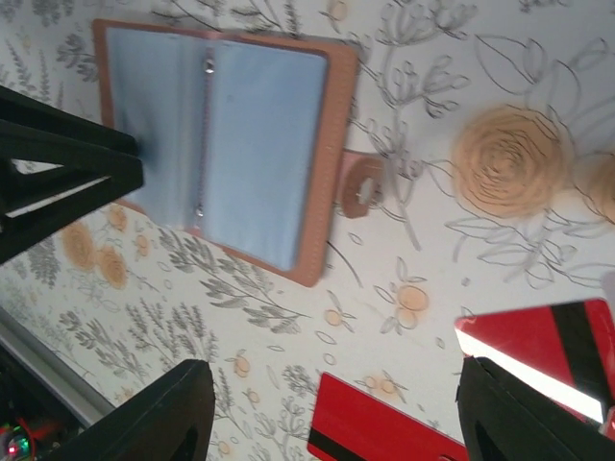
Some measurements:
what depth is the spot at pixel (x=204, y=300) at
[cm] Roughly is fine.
25 cm
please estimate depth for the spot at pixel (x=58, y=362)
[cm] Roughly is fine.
37 cm
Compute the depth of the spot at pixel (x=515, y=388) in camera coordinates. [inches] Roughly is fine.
3 in
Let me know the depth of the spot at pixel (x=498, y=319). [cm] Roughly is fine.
15 cm
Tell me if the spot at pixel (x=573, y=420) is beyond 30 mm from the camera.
yes
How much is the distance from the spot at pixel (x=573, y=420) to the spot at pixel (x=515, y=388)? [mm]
12 mm
